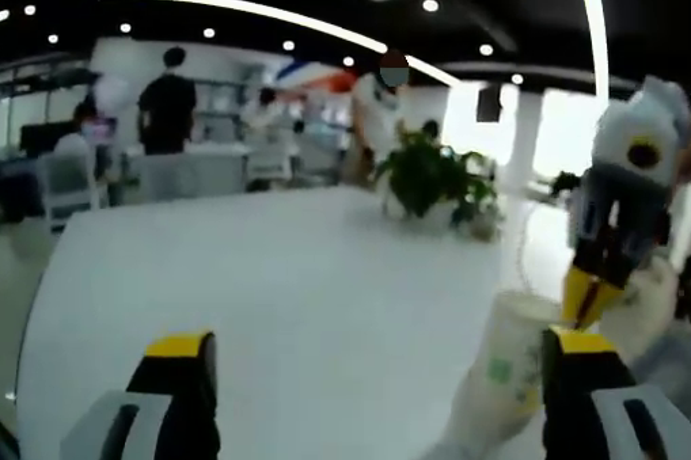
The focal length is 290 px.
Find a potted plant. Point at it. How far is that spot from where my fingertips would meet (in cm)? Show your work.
Where the fingertips would meet: pixel (364, 322), depth ≈ 12.4 cm
Potted plant: pixel (431, 177), depth ≈ 81.4 cm
Ahead = object depth - fingertip depth = 81.4 - 12.4 = 69.0 cm
Right of the fingertips ≈ 17.7 cm
Down from the fingertips ≈ -14.9 cm
Straight-line distance = √(ahead² + right² + down²) = √(69.0² + 17.7² + (-14.9)²) = 72.8 cm
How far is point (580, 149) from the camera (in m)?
4.027
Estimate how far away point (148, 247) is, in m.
0.526
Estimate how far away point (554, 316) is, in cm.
15.6
